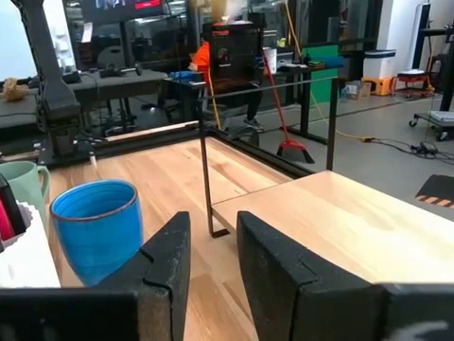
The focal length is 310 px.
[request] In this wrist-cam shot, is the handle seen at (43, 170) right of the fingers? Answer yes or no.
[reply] No
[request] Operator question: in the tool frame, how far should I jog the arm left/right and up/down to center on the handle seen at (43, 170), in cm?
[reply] 24.0 cm to the left / 11.6 cm down.
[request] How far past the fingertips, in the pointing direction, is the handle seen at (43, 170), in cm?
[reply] Approx. 36.1 cm.
